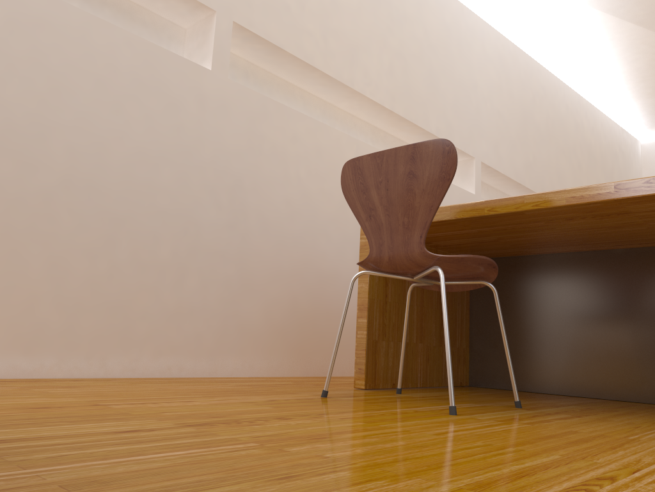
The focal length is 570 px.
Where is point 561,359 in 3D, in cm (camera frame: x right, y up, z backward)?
(91, -44, -222)

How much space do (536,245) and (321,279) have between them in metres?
0.98

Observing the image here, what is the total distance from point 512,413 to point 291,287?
50.5 inches

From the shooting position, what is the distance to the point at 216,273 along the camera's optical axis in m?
2.23

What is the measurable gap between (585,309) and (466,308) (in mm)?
494

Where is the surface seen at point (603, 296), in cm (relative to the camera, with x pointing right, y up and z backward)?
(105, -19, -215)

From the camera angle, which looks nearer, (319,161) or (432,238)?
(432,238)

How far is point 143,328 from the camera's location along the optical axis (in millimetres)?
1979

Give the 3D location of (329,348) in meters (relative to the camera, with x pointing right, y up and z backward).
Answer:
(0.01, -0.48, -2.67)

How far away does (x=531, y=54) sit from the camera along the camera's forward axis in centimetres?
515

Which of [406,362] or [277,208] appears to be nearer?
[406,362]

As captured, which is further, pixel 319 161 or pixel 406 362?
pixel 319 161

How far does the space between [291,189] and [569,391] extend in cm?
142

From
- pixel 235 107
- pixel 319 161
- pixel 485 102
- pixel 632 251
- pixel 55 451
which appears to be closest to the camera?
pixel 55 451

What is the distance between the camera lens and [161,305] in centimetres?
204

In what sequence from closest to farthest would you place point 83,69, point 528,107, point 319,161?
point 83,69 → point 319,161 → point 528,107

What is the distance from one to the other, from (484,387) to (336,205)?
1.08 m

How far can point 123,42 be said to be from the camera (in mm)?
2006

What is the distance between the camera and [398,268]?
1.58 m

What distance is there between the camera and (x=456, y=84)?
3799mm

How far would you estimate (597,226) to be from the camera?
5.90 feet

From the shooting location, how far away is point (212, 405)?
1262 mm

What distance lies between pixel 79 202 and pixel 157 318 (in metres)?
0.48
